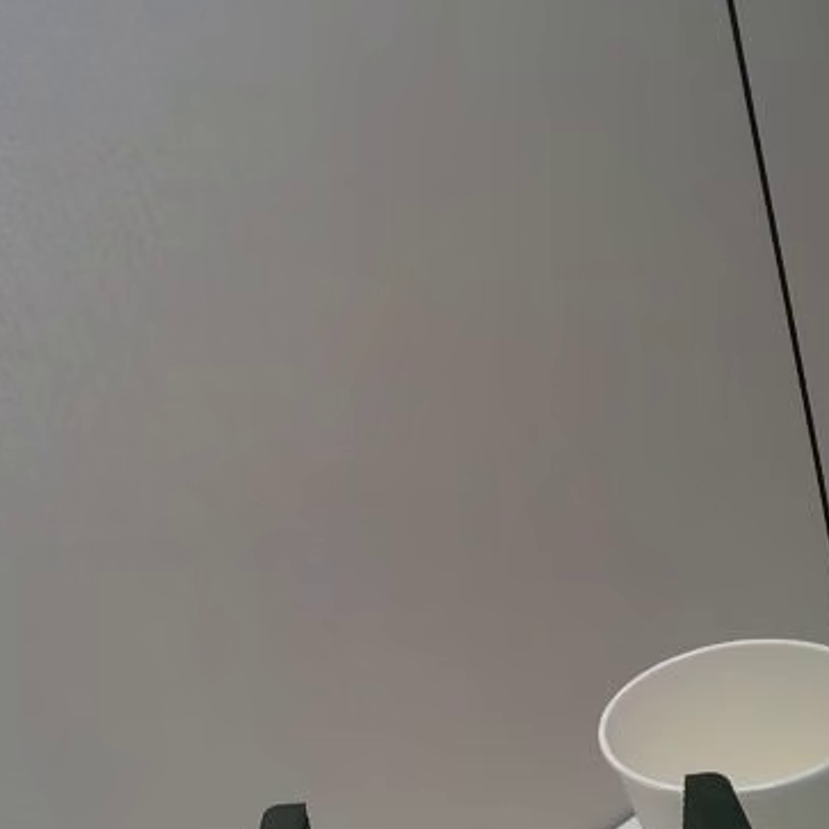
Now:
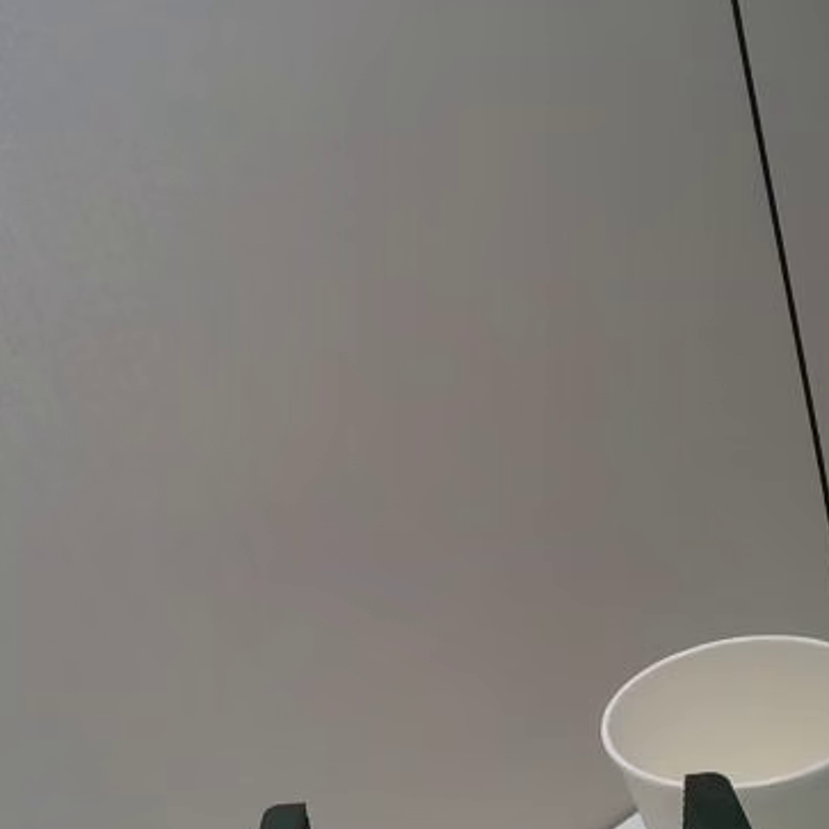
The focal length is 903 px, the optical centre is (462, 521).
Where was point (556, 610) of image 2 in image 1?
[553, 613]
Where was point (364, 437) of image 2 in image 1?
[362, 440]
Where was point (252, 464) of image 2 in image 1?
[250, 468]
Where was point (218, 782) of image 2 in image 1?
[216, 785]
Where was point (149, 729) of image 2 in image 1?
[147, 732]
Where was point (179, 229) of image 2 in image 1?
[176, 233]
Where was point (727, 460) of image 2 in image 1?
[725, 462]
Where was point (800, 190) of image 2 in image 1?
[798, 193]
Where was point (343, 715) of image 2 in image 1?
[341, 718]
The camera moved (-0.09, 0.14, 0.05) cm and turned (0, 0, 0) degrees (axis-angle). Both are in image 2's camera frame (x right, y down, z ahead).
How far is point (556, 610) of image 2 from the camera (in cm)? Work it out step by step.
In image 1: (553, 613)
Lens distortion: small
With the camera's turn undone = (553, 613) rotated by (0, 0, 0) degrees = (553, 613)
Shift in x = 553 - 556 = -3 px, too small to triangulate
Estimated depth ≈ 39.2 cm
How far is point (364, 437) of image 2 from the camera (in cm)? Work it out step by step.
In image 1: (362, 440)
Lens distortion: small
With the camera's turn undone = (362, 440) rotated by (0, 0, 0) degrees = (362, 440)
Shift in y = 440 - 437 = 3 px, too small to triangulate
Estimated depth ≈ 33.9 cm
